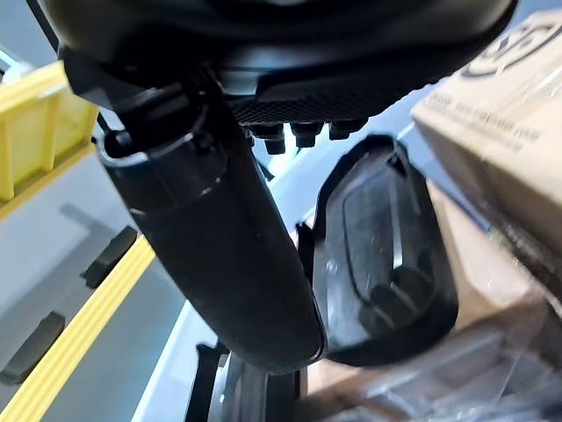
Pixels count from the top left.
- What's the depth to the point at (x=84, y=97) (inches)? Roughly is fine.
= 2
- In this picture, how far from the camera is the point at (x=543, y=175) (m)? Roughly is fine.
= 0.13
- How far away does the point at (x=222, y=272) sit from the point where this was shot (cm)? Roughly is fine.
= 6
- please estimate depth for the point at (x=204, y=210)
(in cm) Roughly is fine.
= 5
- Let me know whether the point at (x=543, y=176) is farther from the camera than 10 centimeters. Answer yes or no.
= Yes.
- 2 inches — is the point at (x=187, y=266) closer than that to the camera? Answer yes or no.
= No.
